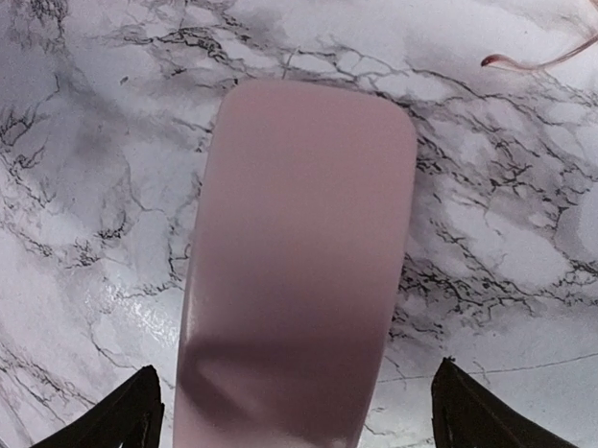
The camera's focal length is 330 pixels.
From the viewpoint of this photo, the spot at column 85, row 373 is 138 mm away.
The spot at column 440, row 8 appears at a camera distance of 135 mm.
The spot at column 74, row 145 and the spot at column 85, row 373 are 122 mm apart.
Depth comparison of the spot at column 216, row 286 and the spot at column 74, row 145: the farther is the spot at column 74, row 145.
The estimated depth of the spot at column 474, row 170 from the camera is 130 mm.
